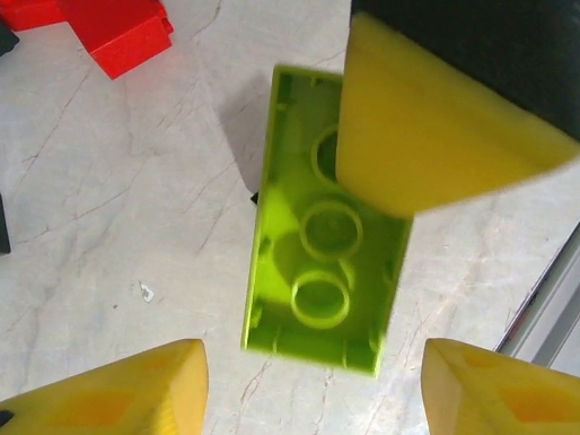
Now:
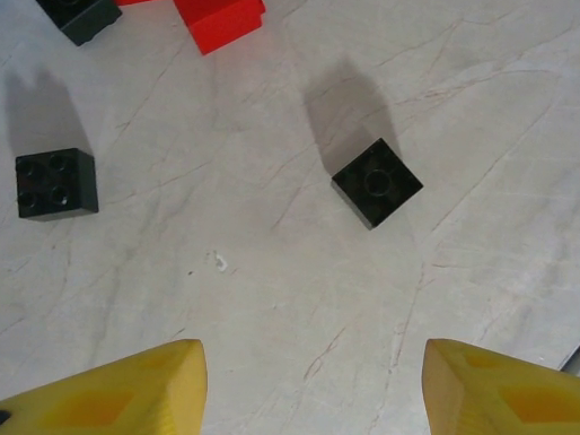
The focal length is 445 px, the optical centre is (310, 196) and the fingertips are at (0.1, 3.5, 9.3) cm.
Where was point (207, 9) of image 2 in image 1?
[108, 33]
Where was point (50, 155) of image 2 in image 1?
out of view
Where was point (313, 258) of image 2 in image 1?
[240, 278]
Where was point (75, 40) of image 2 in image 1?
out of view
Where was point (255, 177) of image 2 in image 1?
[176, 202]
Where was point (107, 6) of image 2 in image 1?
[0, 33]
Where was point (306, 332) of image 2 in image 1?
[239, 354]
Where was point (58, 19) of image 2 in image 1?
out of view
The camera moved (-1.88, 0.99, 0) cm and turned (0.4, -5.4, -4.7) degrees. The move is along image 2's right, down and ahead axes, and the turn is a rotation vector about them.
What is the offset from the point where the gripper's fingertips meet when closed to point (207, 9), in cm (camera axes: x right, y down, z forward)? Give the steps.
Match in image 1: (108, 33)
Lens distortion: small
Without the rotation = (108, 33) rotated by (-0.4, 5.4, 4.7) degrees = (170, 29)
Parallax in x = 170 - 207 = -37 px
Pixels from centre = 170 - 310 = -140 px
Depth = (focal length * move right - pixels from centre * move ahead) / parallax = (445 * (-1.88) - (-140) * 0) / (-37) = (-836.6 - 0) / (-37) = -836.6 / (-37) = 22.6 cm
Right of the camera = (x - centre x) * depth / focal length = (207 - 310) * 22.6 / 445 = -5.2 cm
Down from the camera = (y - centre y) * depth / focal length = (9 - 196) * 22.6 / 445 = -9.5 cm
From the fingertips = (right, down, depth) - fingertips = (-5.2, -9.5, 22.6) - (0.1, 3.5, 9.3) = (-5.3, -13.0, 13.3) cm
Would closing now pinch that exact spot? no
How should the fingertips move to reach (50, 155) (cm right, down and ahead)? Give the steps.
Match in image 1: out of view, so can't triangulate
Depth by eye ≈ 21.8 cm
Right of the camera ≈ -12.9 cm
Down from the camera ≈ -2.1 cm
From the fingertips = (right, down, depth) - fingertips = (-12.9, -2.1, 21.8) - (0.1, 3.5, 9.3) = (-13.0, -5.6, 12.5) cm
Would closing now pinch that exact spot? no
